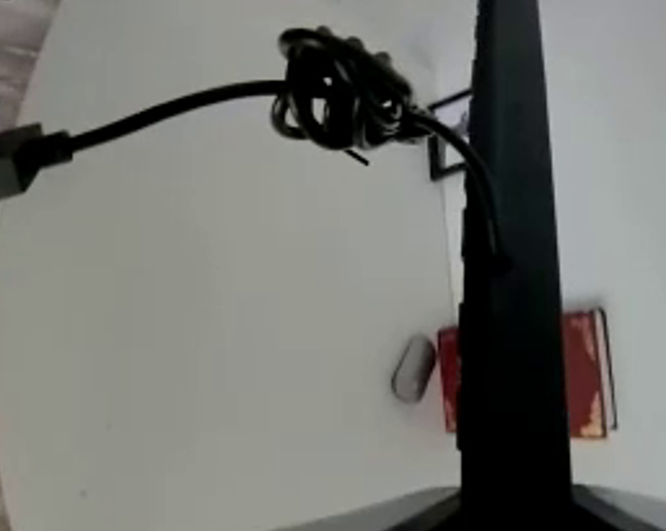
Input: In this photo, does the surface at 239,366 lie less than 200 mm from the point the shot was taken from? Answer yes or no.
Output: no
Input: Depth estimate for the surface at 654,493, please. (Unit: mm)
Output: The camera is 339 mm from the surface at 654,493.
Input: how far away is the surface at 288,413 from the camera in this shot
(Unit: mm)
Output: It's about 459 mm away.
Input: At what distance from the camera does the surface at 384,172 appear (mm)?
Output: I'd estimate 631 mm.
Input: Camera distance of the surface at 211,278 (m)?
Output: It's 0.446 m away.
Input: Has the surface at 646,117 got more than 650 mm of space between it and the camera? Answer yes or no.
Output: no
